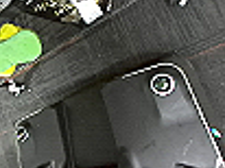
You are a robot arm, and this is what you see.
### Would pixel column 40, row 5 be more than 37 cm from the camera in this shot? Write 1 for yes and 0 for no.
1

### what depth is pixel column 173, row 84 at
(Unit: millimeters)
490 mm

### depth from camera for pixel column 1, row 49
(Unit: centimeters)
62.7 cm

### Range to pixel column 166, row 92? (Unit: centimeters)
49.5 cm

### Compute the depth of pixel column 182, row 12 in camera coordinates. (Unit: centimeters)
73.5 cm

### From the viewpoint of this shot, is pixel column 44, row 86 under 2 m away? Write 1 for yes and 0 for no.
1

